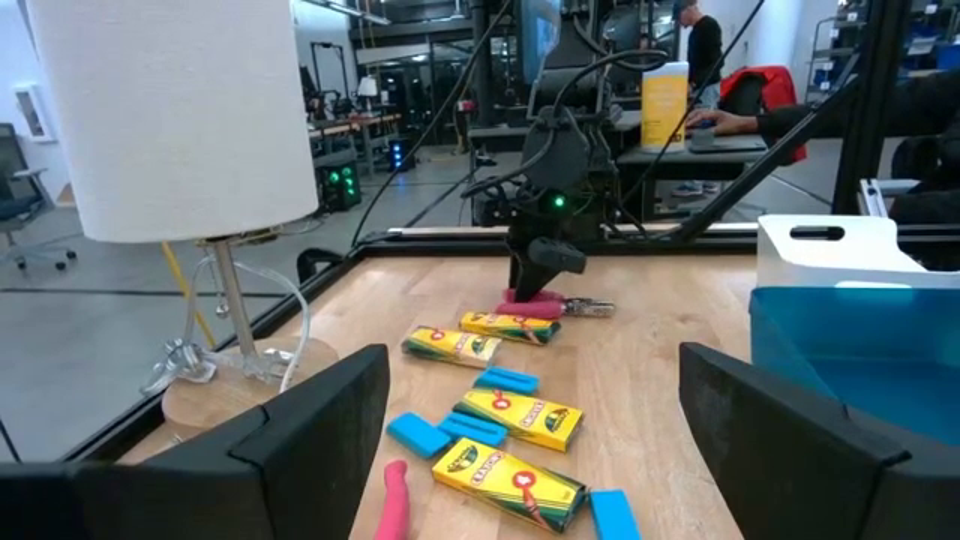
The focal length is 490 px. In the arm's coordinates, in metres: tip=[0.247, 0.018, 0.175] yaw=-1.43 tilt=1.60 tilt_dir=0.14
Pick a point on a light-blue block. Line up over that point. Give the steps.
Light-blue block: at (411, 429)
Where the gripper would land: below the image
Offset right in the image ≈ -0.079 m
Offset up in the image ≈ 0.214 m
Image right, in the arm's axes = (cos(yaw), sin(yaw)) = (cos(-1.43), sin(-1.43)) = (0.140, -0.990)
Image up, in the arm's axes = (-sin(yaw), cos(yaw)) = (0.990, 0.140)
Move = offset right × image right + offset up × image up = -0.079 × (0.140, -0.990) + 0.214 × (0.990, 0.140) = (0.201, 0.108) m
Goal = tip + move = (0.247, 0.018) + (0.201, 0.108) = (0.448, 0.126) m
Length of the move = √(0.201² + 0.108²) = 0.228 m
Lined up before moving (within 0.02 m)? 0.228 ≥ 0.02, so no
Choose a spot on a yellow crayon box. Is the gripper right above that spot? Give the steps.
Yellow crayon box: at (531, 492)
Where the gripper would land: below the image
Offset right in the image ≈ 0.006 m
Offset up in the image ≈ 0.143 m
Image right, in the arm's axes = (cos(yaw), sin(yaw)) = (cos(-1.43), sin(-1.43)) = (0.140, -0.990)
Image up, in the arm's axes = (-sin(yaw), cos(yaw)) = (0.990, 0.140)
Move = offset right × image right + offset up × image up = 0.006 × (0.140, -0.990) + 0.143 × (0.990, 0.140) = (0.142, 0.014) m
Goal = tip + move = (0.247, 0.018) + (0.142, 0.014) = (0.389, 0.032) m
Length of the move = √(0.142² + 0.014²) = 0.143 m
Lined up (within 0.02 m)? 0.143 ≥ 0.02, so no
